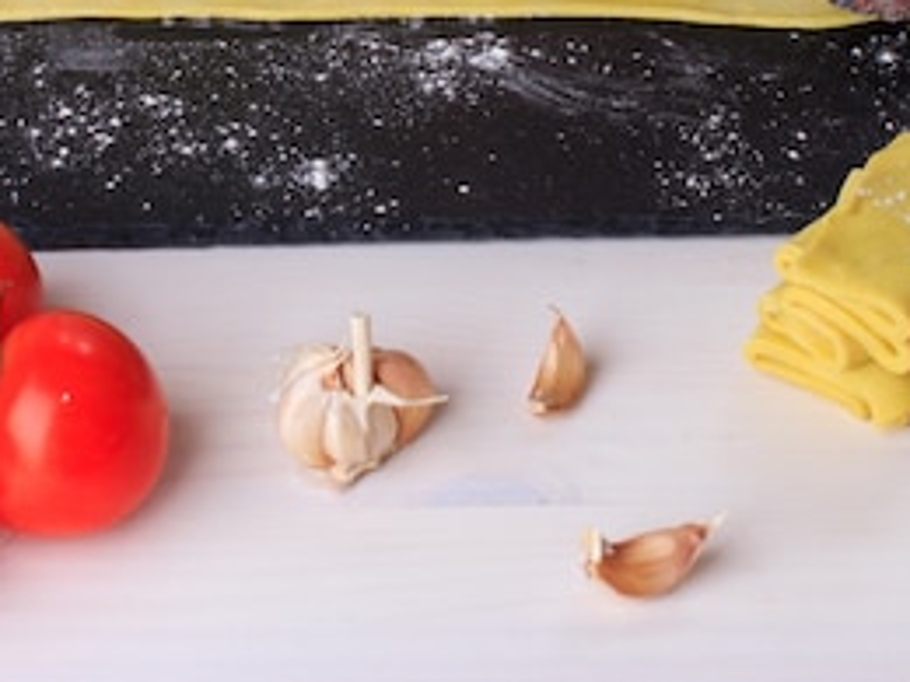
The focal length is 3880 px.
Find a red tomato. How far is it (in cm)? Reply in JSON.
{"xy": [64, 428], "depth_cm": 118.0}
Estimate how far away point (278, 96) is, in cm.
135.6
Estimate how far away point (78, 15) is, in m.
1.39
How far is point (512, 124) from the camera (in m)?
1.34
